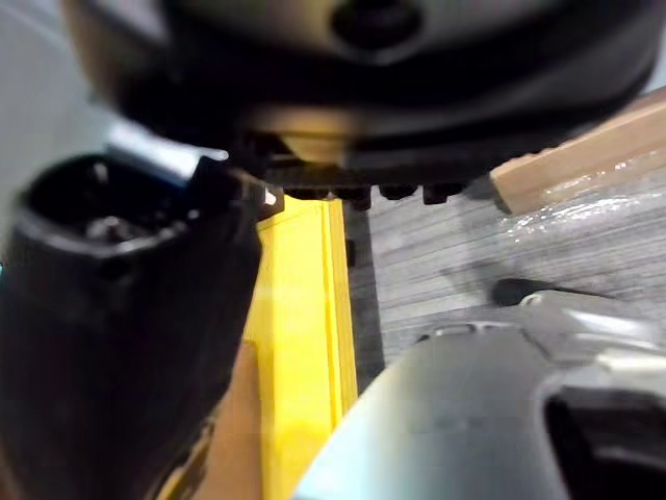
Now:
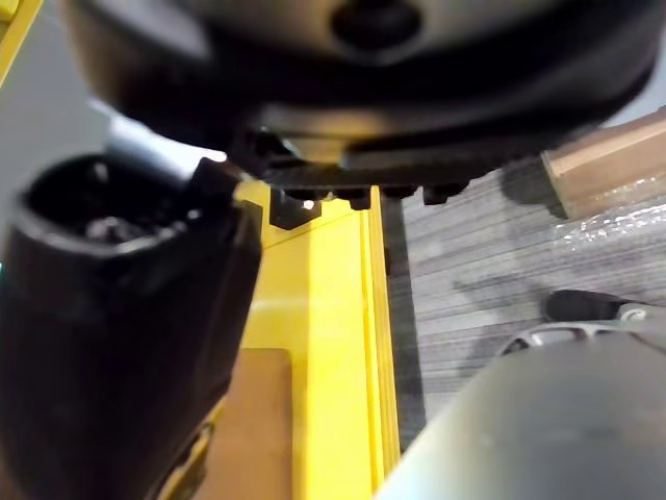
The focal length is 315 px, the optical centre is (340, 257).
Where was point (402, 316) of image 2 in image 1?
[366, 305]
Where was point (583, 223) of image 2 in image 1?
[524, 218]
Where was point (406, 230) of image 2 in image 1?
[370, 223]
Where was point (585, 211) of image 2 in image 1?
[525, 208]
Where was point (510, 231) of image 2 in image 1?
[462, 225]
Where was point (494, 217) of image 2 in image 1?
[449, 211]
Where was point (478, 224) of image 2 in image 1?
[434, 218]
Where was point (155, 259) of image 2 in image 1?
on the gripper
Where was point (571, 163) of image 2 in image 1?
[508, 165]
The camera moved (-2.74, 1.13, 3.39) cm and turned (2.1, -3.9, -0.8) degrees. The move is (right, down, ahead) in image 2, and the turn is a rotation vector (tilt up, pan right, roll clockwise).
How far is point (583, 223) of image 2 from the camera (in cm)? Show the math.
Match in image 1: (524, 218)
Lens distortion: small
With the camera's turn undone = (524, 218) rotated by (-2.1, 3.9, 0.8) degrees = (554, 231)
Disparity in x = 554 - 583 = -29 px
Pixels from centre = 554 - 340 = 214 px
Depth = (focal length * move right - pixels from centre * move ahead) / disparity = (315 * (-2.74) - 214 * 3.39) / (-29) = (-863.1 - 725.46) / (-29) = -1588.56 / (-29) = 54.8 cm
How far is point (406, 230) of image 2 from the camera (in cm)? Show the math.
Match in image 1: (370, 223)
Lens distortion: small
With the camera's turn undone = (370, 223) rotated by (-2.1, 3.9, 0.8) degrees = (392, 235)
Disparity in x = 392 - 406 = -14 px
Pixels from centre = 392 - 340 = 52 px
Depth = (focal length * move right - pixels from centre * move ahead) / disparity = (315 * (-2.74) - 52 * 3.39) / (-14) = (-863.1 - 176.28) / (-14) = -1039.38 / (-14) = 74.2 cm
